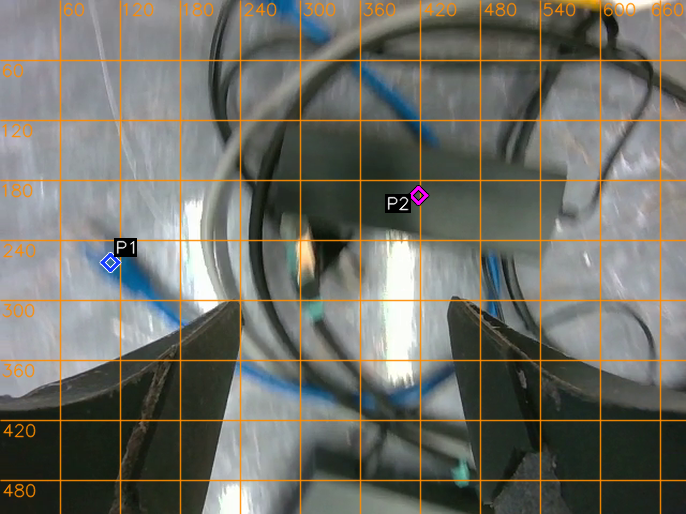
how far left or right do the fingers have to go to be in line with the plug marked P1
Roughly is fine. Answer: Left by 11 cm
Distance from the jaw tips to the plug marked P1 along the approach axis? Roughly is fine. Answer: 5 cm
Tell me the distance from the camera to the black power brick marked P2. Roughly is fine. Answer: 15 cm
